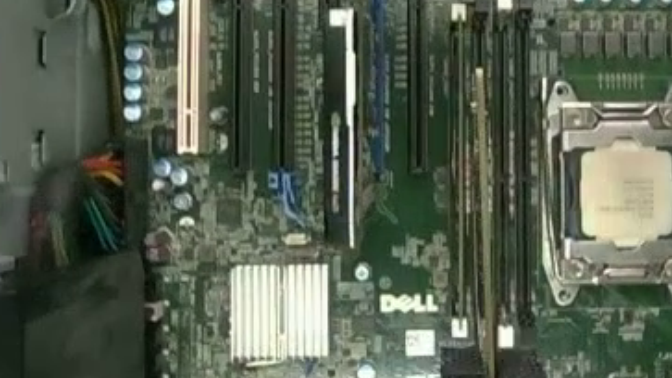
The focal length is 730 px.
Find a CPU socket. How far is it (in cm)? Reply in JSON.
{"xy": [624, 221], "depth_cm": 33.5}
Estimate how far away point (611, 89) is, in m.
0.345
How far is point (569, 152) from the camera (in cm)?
33.9
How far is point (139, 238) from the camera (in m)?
0.322
